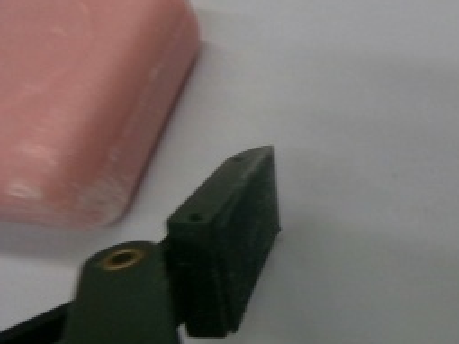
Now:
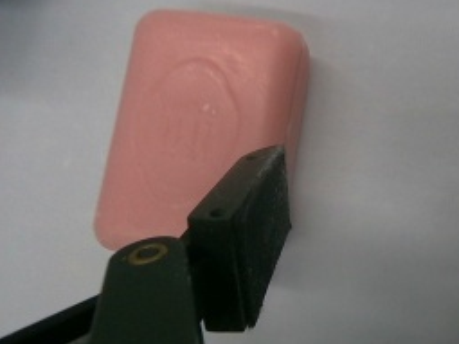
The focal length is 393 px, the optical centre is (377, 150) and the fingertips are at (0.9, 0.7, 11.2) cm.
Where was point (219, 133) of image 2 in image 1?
[63, 55]
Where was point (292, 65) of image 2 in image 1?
[171, 12]
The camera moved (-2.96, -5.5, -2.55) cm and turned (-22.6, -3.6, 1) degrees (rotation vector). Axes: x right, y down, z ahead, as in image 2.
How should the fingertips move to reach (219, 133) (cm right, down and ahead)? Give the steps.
Match in image 1: (63, 55)
Lens distortion: small
Corrected for the turn = (63, 55) rotated by (22.6, 3.6, -1) degrees = (44, -120)
Disparity in y = -120 - 133 = -253 px
Pixels from centre = -120 - 150 = -270 px
Depth = (focal length · move down - pixels from centre · move ahead) / disparity = (393 · (-5.5) - (-270) · (-2.55)) / (-253) = (-2161.5 - 688.5) / (-253) = -2850 / (-253) = 11.3 cm
Right of the camera = (x - centre x) · depth / focal length = (219 - 377) · 11.3 / 393 = -4.5 cm
Down from the camera = (y - centre y) · depth / focal length = (133 - 150) · 11.3 / 393 = -0.5 cm
Offset = (right, down, depth) - fingertips = (-4.5, -0.5, 11.3) - (0.9, 0.7, 11.2) = (-5.4, -1.2, 0.1) cm
Between the fingers? no
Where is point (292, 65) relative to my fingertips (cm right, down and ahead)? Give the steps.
Match in image 1: (171, 12)
Lens distortion: small
Corrected for the turn = (171, 12) rotated by (22.6, 3.6, -1) degrees = (149, -188)
Disparity in y = -188 - 65 = -253 px
Pixels from centre = -188 - 150 = -338 px
Depth = (focal length · move down - pixels from centre · move ahead) / disparity = (393 · (-5.5) - (-338) · (-2.55)) / (-253) = (-2161.5 - 861.9) / (-253) = -3023.4 / (-253) = 12.0 cm
Right of the camera = (x - centre x) · depth / focal length = (292 - 377) · 12.0 / 393 = -2.6 cm
Down from the camera = (y - centre y) · depth / focal length = (65 - 150) · 12.0 / 393 = -2.6 cm
Offset = (right, down, depth) - fingertips = (-2.6, -2.6, 12.0) - (0.9, 0.7, 11.2) = (-3.5, -3.3, 0.8) cm
Between the fingers? no
